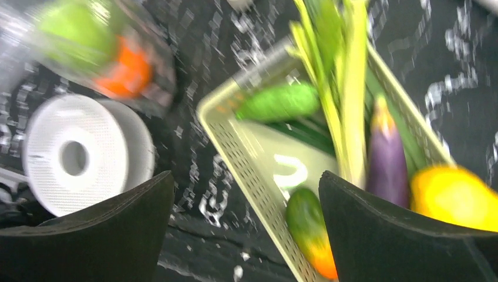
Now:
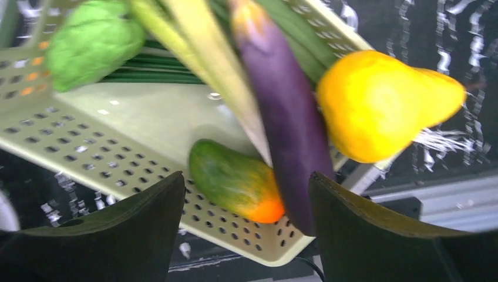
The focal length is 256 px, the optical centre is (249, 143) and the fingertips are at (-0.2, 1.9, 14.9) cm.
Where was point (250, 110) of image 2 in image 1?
[359, 176]
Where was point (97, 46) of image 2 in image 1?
[294, 105]
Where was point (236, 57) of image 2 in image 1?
[364, 140]
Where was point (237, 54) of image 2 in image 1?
[366, 139]
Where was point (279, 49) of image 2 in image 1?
[397, 146]
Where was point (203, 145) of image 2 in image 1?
[306, 191]
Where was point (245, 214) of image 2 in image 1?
[312, 257]
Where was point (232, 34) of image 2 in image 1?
[370, 127]
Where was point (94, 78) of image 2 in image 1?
[267, 120]
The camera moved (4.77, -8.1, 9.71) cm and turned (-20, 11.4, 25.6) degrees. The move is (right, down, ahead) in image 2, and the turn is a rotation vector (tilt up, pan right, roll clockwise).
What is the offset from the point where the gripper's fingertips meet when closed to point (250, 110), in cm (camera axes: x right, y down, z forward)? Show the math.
In image 1: (359, 176)
Lens distortion: small
Corrected for the turn = (359, 176) rotated by (20, -11.4, -25.6) degrees = (291, 50)
Parallax in y = 50 - 110 = -60 px
Pixels from centre = 50 - 143 = -93 px
Depth = (focal length * move down - pixels from centre * move ahead) / parallax = (256 * (-8.1) - (-93) * 9.71) / (-60) = (-2073.6 - (-903.03)) / (-60) = -1170.57 / (-60) = 19.5 cm
Right of the camera = (x - centre x) * depth / focal length = (250 - 249) * 19.5 / 256 = 0.1 cm
Down from the camera = (y - centre y) * depth / focal length = (110 - 143) * 19.5 / 256 = -2.5 cm
From the fingertips = (right, down, depth) - fingertips = (0.1, -2.5, 19.5) - (-0.2, 1.9, 14.9) = (0.3, -4.4, 4.6) cm
If I closed now, would that point be between the fingertips? no
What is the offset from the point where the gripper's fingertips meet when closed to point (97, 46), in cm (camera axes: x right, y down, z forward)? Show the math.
In image 1: (294, 105)
Lens distortion: small
Corrected for the turn = (294, 105) rotated by (20, -11.4, -25.6) degrees = (201, 1)
Parallax in x = 201 - 97 = 104 px
Pixels from centre = 201 - 249 = -48 px
Depth = (focal length * move right - pixels from centre * move ahead) / parallax = (256 * 4.77 - (-48) * 9.71) / 104 = (1221.12 - (-466.08)) / 104 = 1687.2 / 104 = 16.2 cm
Right of the camera = (x - centre x) * depth / focal length = (97 - 249) * 16.2 / 256 = -9.6 cm
Down from the camera = (y - centre y) * depth / focal length = (46 - 143) * 16.2 / 256 = -6.1 cm
From the fingertips = (right, down, depth) - fingertips = (-9.6, -6.1, 16.2) - (-0.2, 1.9, 14.9) = (-9.4, -8.0, 1.3) cm
If I closed now, would that point be between the fingertips? no
